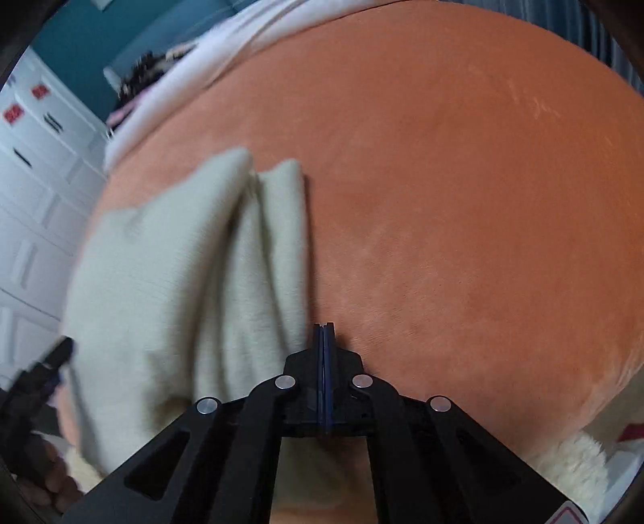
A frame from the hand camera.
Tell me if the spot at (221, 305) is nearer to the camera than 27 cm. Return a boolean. True
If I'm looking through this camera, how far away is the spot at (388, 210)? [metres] About 0.126 m.
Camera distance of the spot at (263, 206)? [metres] About 0.148 m.
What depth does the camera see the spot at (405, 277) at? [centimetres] About 10.9 cm.
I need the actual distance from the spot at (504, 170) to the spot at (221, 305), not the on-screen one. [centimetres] About 17.4 cm.
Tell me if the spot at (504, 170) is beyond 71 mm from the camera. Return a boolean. True
